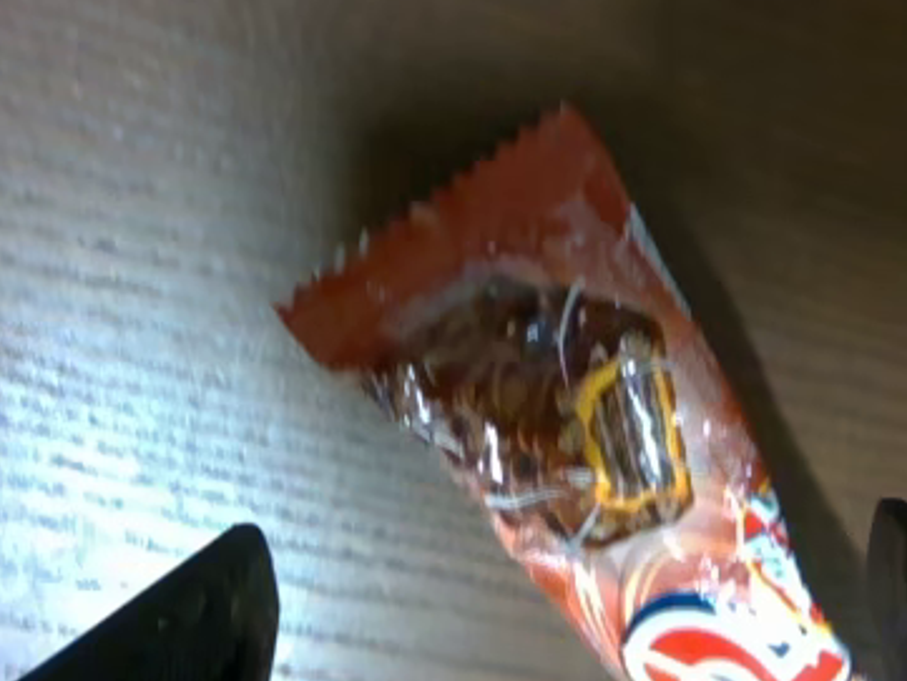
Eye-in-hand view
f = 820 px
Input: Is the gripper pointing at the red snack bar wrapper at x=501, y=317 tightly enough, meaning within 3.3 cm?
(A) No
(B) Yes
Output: B
